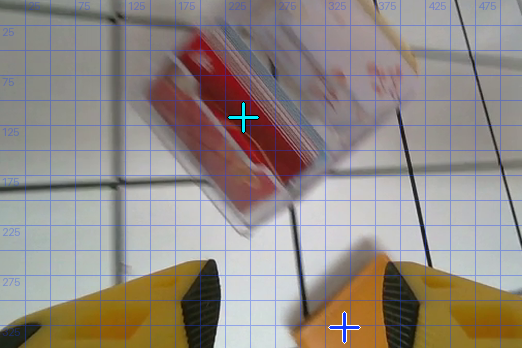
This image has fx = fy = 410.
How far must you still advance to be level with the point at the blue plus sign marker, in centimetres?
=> 8.8
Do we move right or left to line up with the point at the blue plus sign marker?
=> right
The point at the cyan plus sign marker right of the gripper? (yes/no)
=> no
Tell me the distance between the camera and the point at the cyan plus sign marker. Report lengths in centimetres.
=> 20.5
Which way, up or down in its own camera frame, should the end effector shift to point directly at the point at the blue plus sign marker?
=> down
